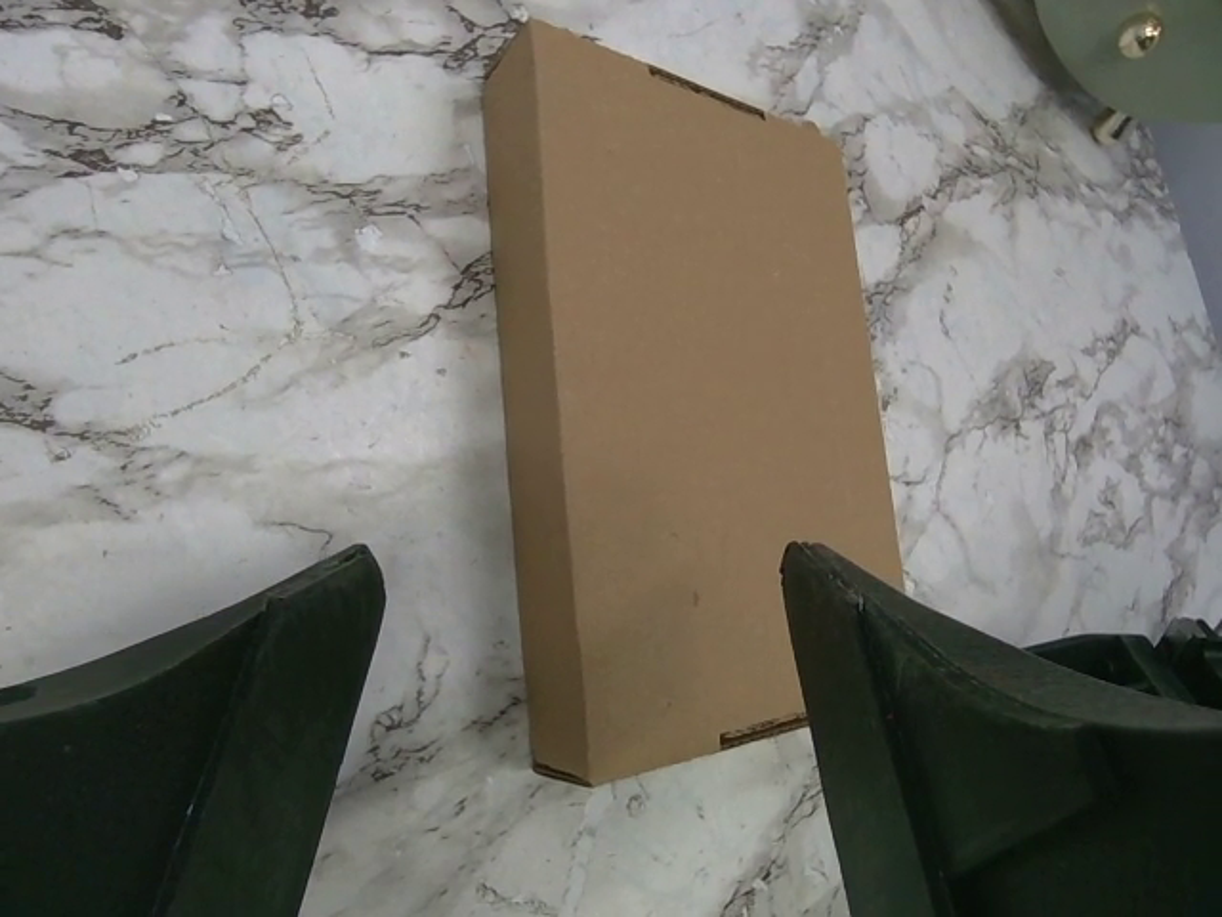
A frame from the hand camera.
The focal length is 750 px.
What's the biggest dimension of the narrower ready-made brown box seen at (694, 428) in millimetres? Roughly is fine.
Answer: Somewhere around 197 mm.
